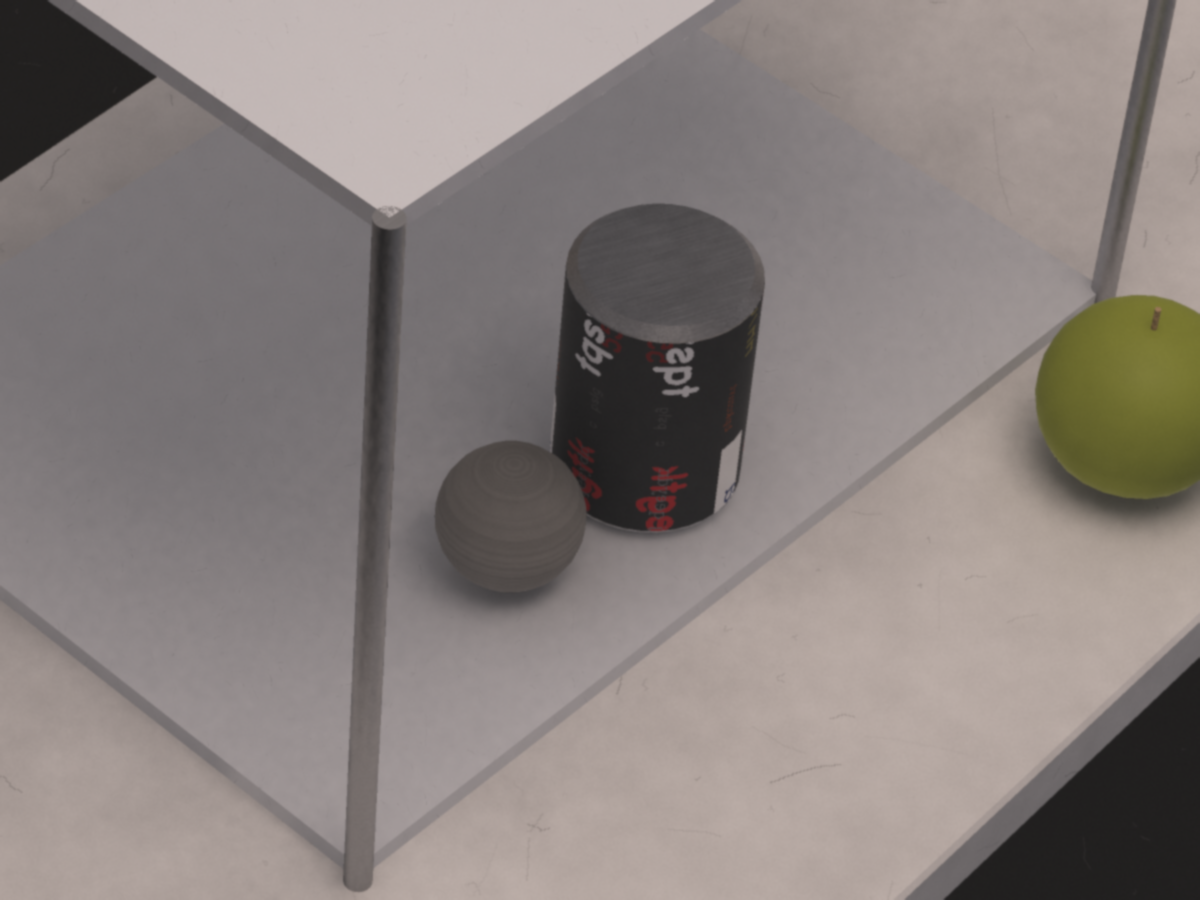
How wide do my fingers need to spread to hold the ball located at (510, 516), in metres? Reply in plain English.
Edge to edge, the ball located at (510, 516) spans 0.06 meters.
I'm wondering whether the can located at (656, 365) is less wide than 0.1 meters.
yes
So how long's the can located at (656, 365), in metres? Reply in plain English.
Physically, the can located at (656, 365) is about 0.13 meters in length.
